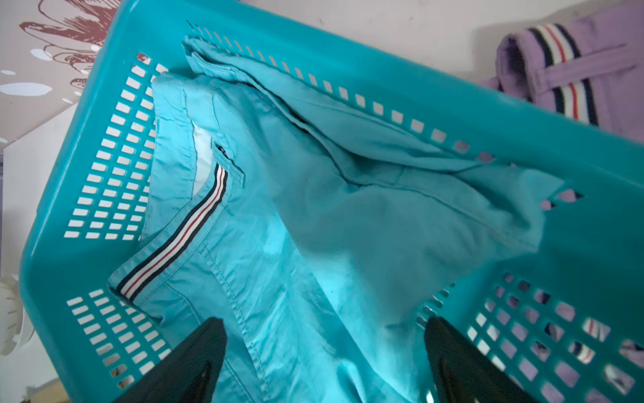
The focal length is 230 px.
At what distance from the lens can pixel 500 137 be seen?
112 mm

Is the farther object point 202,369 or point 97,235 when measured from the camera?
point 97,235

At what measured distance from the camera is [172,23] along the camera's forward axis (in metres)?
0.191

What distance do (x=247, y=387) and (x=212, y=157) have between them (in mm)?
205

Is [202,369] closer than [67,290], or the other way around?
[202,369]

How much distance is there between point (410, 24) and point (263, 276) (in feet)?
0.825

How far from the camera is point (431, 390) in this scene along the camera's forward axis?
0.168 m

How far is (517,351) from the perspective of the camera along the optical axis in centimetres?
14.8

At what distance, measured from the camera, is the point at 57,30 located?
0.271 metres

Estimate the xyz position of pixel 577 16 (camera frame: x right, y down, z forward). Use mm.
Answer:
(186, -124, 164)

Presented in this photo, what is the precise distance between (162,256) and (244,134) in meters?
0.157

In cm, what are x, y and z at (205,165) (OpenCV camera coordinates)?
(-12.1, -3.4, 23.6)

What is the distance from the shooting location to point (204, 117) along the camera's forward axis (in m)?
0.199

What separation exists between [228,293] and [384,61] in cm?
21.8

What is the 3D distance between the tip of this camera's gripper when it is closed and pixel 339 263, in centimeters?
6.0

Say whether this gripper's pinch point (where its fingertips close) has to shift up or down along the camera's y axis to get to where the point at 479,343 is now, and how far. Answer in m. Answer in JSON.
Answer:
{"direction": "down", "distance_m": 0.048}

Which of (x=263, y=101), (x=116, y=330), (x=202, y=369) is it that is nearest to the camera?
(x=202, y=369)

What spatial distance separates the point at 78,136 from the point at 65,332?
0.528ft

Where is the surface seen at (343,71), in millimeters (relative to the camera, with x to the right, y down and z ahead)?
(13, -68, 129)

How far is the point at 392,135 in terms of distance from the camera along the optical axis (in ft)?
0.491

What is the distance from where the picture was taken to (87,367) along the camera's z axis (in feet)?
0.600

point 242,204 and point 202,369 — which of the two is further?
point 242,204

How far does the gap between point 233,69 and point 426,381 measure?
0.269m

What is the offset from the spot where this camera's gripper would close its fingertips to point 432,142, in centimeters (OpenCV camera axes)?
(7.1, -8.5, 5.0)

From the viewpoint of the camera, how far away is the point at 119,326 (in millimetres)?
216

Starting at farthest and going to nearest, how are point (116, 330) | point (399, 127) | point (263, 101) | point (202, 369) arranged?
point (116, 330)
point (263, 101)
point (399, 127)
point (202, 369)

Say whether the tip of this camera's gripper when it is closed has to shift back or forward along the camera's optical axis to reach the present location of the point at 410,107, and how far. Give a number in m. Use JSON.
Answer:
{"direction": "forward", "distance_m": 0.032}
